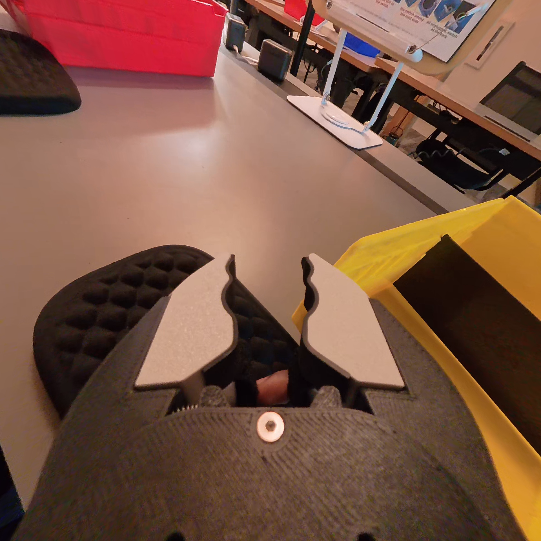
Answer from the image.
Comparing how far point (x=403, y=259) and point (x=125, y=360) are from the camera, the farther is point (x=403, y=259).
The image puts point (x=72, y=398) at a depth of 11 cm.
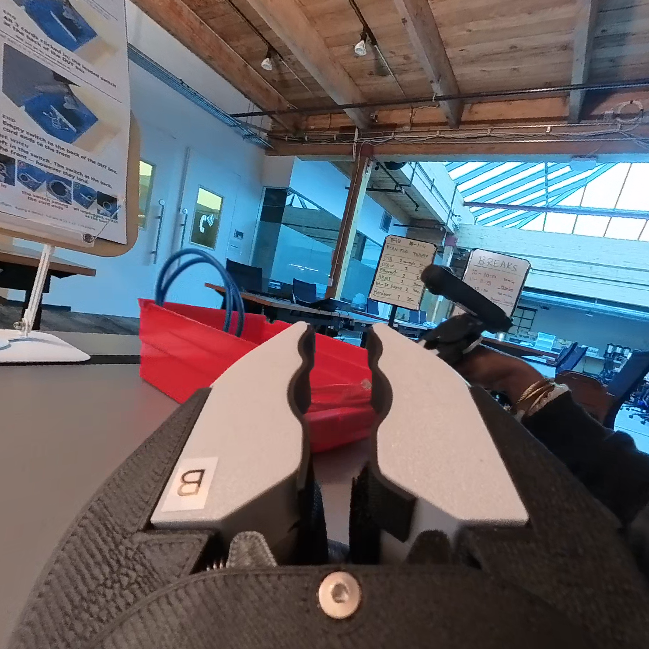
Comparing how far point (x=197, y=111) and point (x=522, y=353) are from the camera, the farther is point (x=197, y=111).
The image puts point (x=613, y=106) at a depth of 351 cm.
